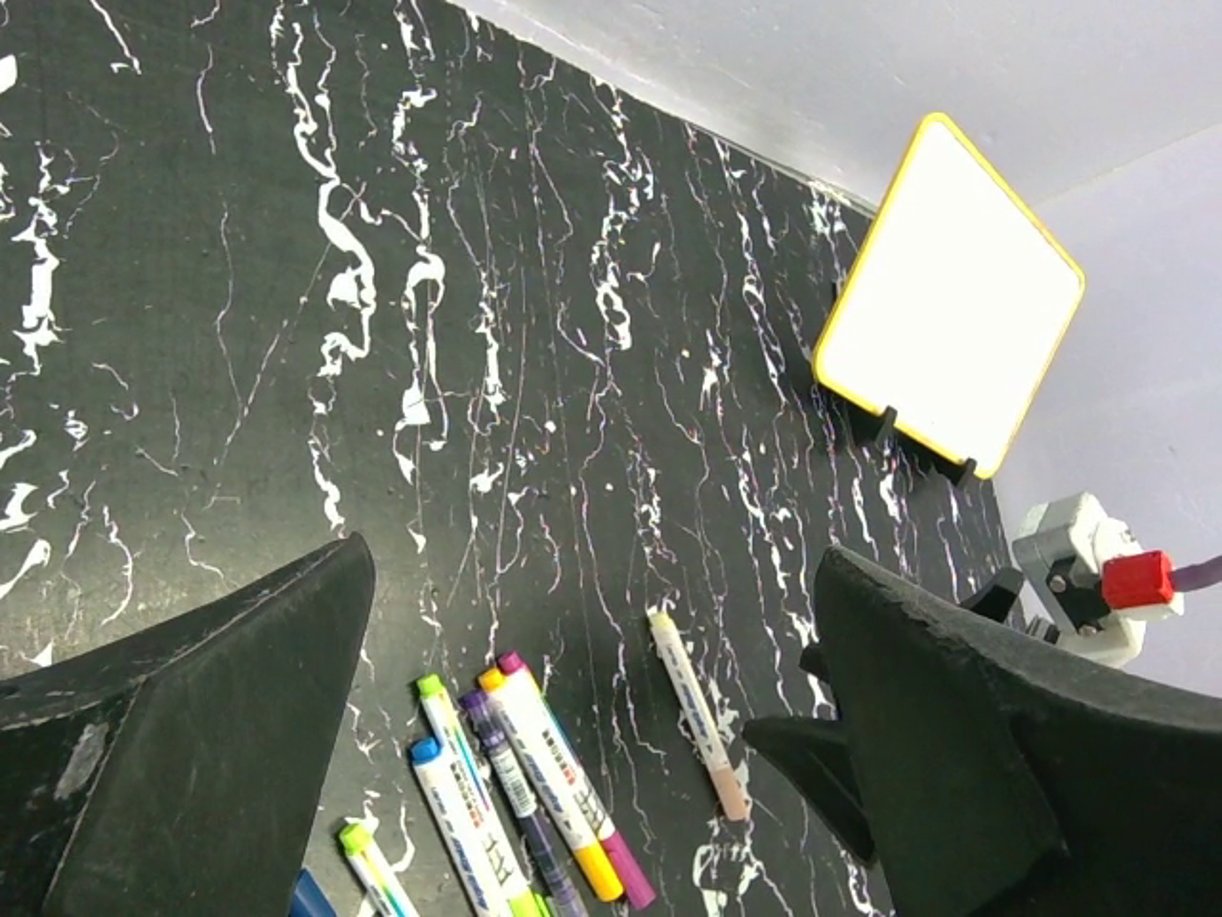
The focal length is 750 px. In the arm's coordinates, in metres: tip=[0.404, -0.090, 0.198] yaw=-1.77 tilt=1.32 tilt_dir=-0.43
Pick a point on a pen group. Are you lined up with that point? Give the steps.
Pen group: at (518, 805)
Where the gripper would land, going straight down: (260, 641)
Offset right in the image: about 0.117 m
Offset up in the image: about -0.060 m
Image right, in the arm's axes = (cos(yaw), sin(yaw)) = (cos(-1.77), sin(-1.77)) = (-0.198, -0.980)
Image up, in the arm's axes = (-sin(yaw), cos(yaw)) = (0.980, -0.198)
Move = offset right * image right + offset up * image up = 0.117 * (-0.198, -0.980) + (-0.060) * (0.980, -0.198) = (-0.082, -0.103) m
Target = tip + move = (0.404, -0.090) + (-0.082, -0.103) = (0.322, -0.193) m
Length of the move = sqrt((-0.082)^2 + (-0.103)^2) = 0.132 m
Lined up (within 0.02 m)? 0.132 >= 0.02, so no
